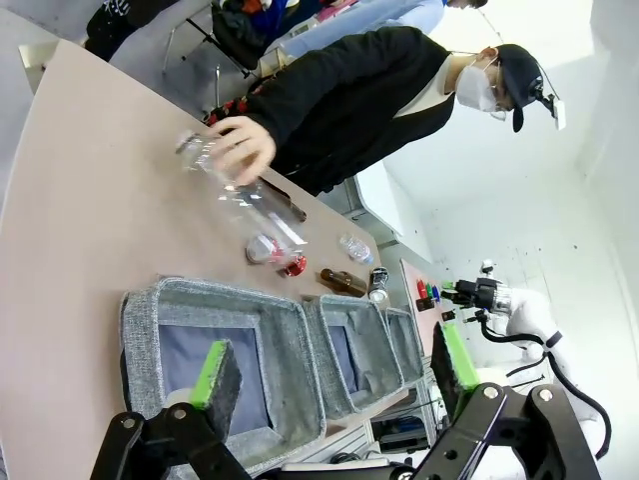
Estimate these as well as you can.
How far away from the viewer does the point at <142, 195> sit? 0.448 meters
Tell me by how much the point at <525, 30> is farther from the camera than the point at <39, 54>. 1.065 meters
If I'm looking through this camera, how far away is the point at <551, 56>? 2.220 meters
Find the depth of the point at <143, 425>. 0.086 meters
